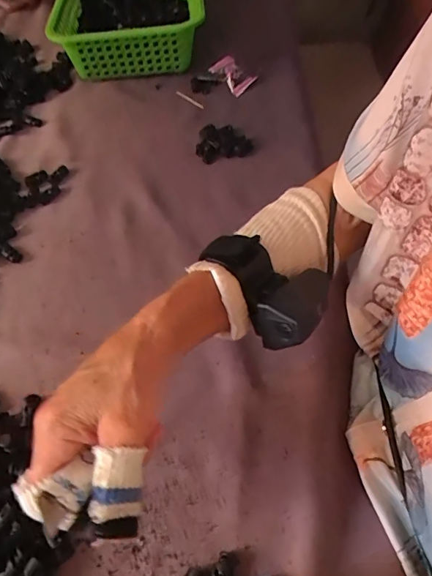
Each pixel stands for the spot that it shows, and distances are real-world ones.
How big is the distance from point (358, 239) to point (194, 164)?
0.253 meters

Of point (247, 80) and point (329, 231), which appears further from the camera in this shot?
point (247, 80)

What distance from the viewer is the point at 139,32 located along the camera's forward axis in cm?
58.8

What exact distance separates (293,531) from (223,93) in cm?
57.0

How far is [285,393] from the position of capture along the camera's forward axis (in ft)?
1.209

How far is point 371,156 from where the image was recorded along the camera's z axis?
0.298 metres

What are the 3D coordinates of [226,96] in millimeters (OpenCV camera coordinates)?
(15, -281, 639)

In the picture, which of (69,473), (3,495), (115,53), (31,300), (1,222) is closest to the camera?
(69,473)

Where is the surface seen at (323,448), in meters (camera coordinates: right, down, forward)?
(0.083, 0.125, 0.344)

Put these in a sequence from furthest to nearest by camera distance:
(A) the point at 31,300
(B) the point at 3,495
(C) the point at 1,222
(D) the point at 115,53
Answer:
1. (D) the point at 115,53
2. (C) the point at 1,222
3. (A) the point at 31,300
4. (B) the point at 3,495

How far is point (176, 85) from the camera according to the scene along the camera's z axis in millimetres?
651

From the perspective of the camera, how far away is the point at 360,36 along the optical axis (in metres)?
1.458

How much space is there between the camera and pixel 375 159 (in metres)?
0.290

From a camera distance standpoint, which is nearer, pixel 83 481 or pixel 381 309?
pixel 83 481

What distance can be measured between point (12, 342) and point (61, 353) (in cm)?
4.7

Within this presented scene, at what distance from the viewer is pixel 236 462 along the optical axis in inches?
13.19

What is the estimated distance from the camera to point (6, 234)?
0.466 meters

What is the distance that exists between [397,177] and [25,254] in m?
0.367

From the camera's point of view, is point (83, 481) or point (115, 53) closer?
point (83, 481)

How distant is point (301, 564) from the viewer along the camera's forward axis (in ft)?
0.969

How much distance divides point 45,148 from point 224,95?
0.269 m

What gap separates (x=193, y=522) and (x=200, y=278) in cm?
17.5

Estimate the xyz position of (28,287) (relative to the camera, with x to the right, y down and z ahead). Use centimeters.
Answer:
(-18.9, -0.1, 43.5)
